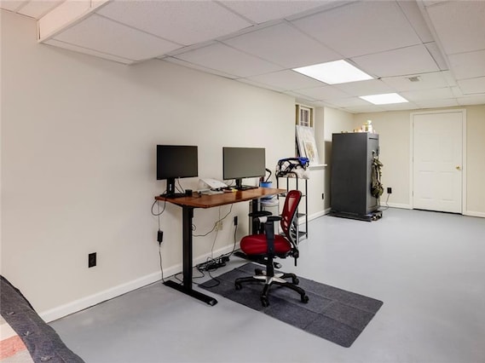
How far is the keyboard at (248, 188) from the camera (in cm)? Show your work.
Opposite edges: (235, 188), (257, 187)
True size ≈ 29.1 cm
Apparent size = √((257 − 235)² + (188 − 187)²) = 22 px
Focal length ≈ 310 px
Depth = focal length × true size / apparent size = 310 × 29.1 / 22 = 410.0 cm
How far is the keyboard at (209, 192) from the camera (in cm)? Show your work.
Opposite edges: (198, 192), (223, 192)
True size ≈ 27.5 cm
Apparent size = 223 − 198 = 25 px
Depth = focal length × true size / apparent size = 310 × 27.5 / 25 = 341.0 cm
